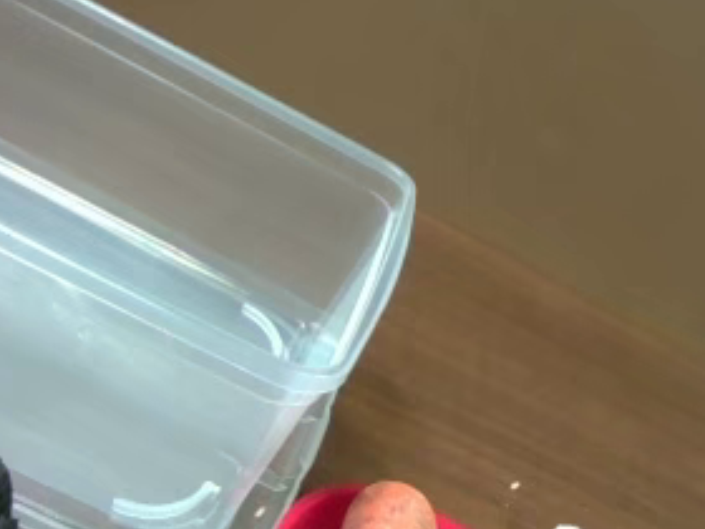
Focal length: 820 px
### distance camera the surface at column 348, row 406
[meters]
About 0.412 meters.

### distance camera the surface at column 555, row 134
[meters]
About 0.584 meters.

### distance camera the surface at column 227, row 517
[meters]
About 0.313 meters.

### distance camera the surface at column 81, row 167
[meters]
About 0.420 meters.

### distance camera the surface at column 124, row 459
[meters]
About 0.322 meters.

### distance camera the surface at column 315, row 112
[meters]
About 0.621 meters.

